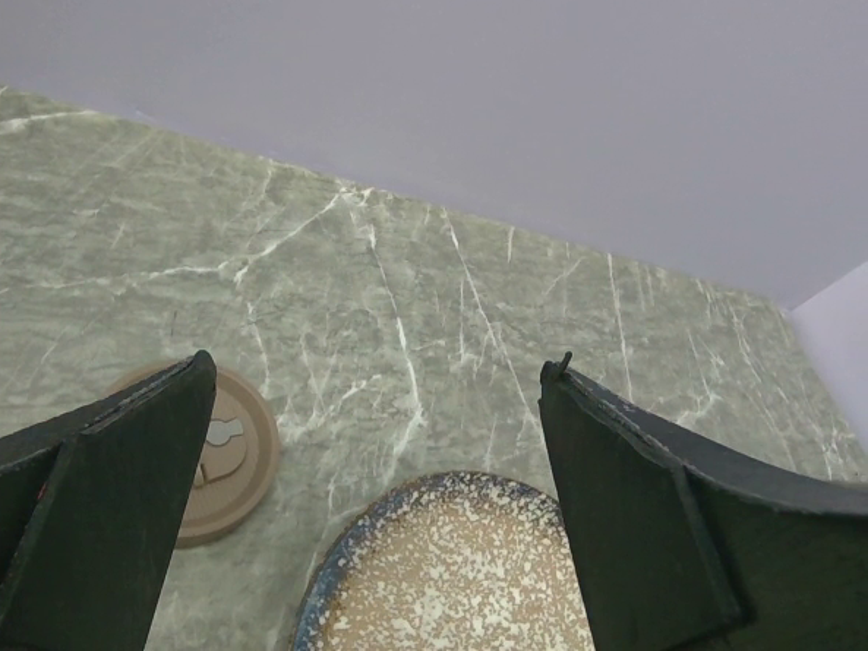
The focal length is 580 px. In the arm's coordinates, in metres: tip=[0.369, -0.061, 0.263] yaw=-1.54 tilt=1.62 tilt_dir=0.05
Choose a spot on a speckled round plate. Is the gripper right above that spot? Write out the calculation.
Speckled round plate: pixel (455, 562)
Spot straight below the gripper: (202, 606)
Gap right in the image ≈ 0.157 m
Gap up in the image ≈ 0.043 m
Image right, in the arm's axes = (cos(yaw), sin(yaw)) = (cos(-1.54), sin(-1.54)) = (0.031, -1.000)
Image up, in the arm's axes = (-sin(yaw), cos(yaw)) = (1.000, 0.031)
Move = gap right × image right + gap up × image up = 0.157 × (0.031, -1.000) + 0.043 × (1.000, 0.031) = (0.048, -0.156) m
Target = tip + move = (0.369, -0.061) + (0.048, -0.156) = (0.417, -0.217) m
Distance to move = √(0.048² + (-0.156)²) = 0.163 m
Lined up (within 0.02 m)? 0.163 ≥ 0.02, so no
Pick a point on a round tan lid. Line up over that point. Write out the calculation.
Round tan lid: pixel (239, 464)
Spot straight below the gripper: (202, 606)
Gap right in the image ≈ 0.001 m
Gap up in the image ≈ 0.078 m
Image right, in the arm's axes = (cos(yaw), sin(yaw)) = (cos(-1.54), sin(-1.54)) = (0.031, -1.000)
Image up, in the arm's axes = (-sin(yaw), cos(yaw)) = (1.000, 0.031)
Move = gap right × image right + gap up × image up = 0.001 × (0.031, -1.000) + 0.078 × (1.000, 0.031) = (0.078, 0.001) m
Target = tip + move = (0.369, -0.061) + (0.078, 0.001) = (0.447, -0.060) m
Distance to move = √(0.078² + 0.001²) = 0.078 m
Already lined up (within 0.02 m)? 0.078 ≥ 0.02, so no
